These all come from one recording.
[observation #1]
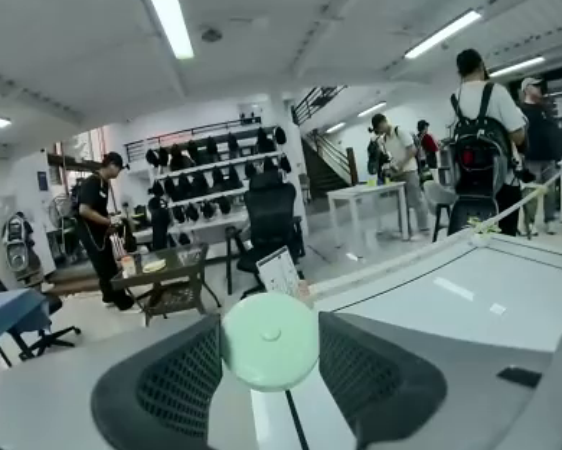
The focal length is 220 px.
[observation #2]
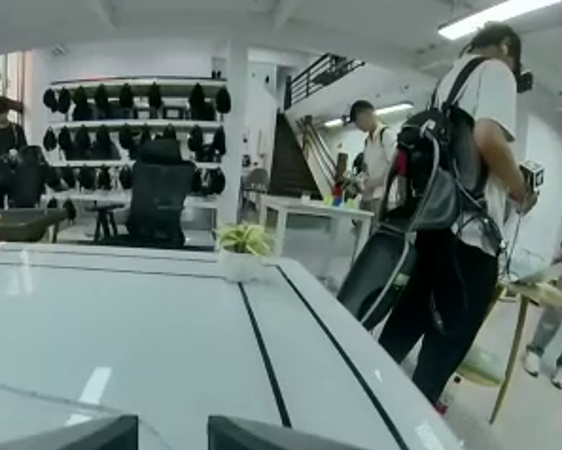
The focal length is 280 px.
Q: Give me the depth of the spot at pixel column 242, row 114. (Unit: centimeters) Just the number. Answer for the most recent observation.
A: 333
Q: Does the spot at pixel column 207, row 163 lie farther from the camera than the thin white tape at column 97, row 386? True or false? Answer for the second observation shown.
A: True.
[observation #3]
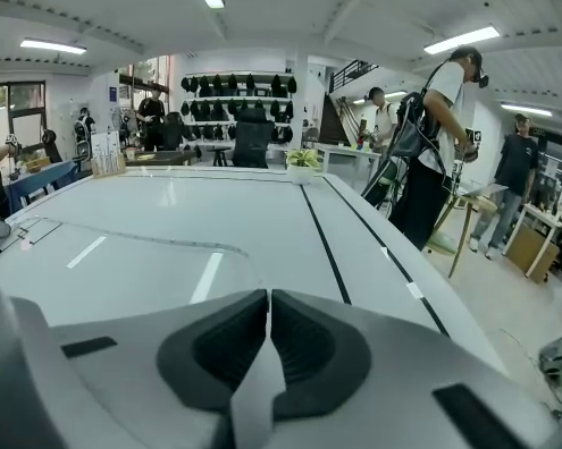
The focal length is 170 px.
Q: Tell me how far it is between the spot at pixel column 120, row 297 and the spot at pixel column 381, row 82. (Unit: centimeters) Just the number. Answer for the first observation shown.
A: 564
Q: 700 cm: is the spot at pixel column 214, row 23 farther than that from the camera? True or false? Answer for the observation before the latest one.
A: False.
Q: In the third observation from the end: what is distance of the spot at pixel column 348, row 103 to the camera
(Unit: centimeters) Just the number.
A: 498
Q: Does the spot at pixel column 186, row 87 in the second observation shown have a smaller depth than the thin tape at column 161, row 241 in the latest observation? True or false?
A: False.
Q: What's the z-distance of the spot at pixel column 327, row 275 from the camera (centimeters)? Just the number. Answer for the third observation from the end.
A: 230
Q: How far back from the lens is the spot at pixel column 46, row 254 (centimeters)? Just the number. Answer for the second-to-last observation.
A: 36
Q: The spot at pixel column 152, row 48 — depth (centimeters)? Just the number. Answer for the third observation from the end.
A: 182
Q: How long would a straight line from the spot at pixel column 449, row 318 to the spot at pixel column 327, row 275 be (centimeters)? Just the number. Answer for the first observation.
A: 203
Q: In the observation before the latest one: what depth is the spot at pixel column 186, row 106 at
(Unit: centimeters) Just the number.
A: 294
